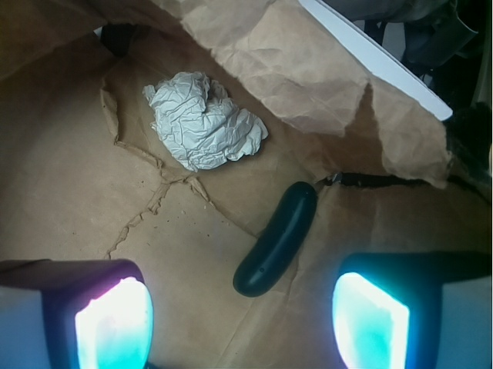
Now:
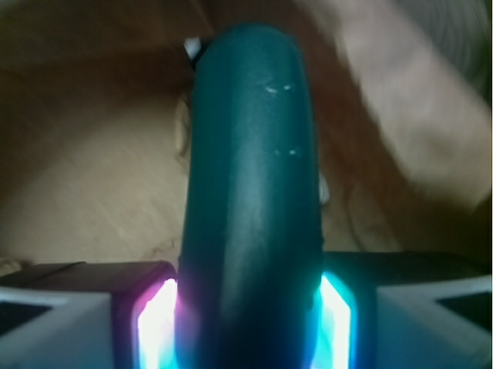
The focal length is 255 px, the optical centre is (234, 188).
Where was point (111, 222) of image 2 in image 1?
[87, 213]
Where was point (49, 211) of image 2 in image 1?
[30, 218]
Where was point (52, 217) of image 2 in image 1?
[35, 223]
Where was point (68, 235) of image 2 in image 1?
[54, 235]
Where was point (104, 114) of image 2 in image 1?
[45, 116]
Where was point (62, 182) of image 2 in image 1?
[31, 191]
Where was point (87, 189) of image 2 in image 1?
[55, 190]
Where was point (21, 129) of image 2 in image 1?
out of view
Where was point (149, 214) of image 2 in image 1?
[118, 197]
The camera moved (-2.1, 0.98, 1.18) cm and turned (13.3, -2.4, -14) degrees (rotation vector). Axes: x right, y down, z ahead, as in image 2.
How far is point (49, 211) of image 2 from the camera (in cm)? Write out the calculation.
Same point in image 1: (30, 218)
Lens distortion: too large to triangulate
Estimated depth ≈ 13.5 cm
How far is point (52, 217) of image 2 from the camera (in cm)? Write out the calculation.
Same point in image 1: (35, 223)
Lens distortion: too large to triangulate
Estimated depth ≈ 13.5 cm
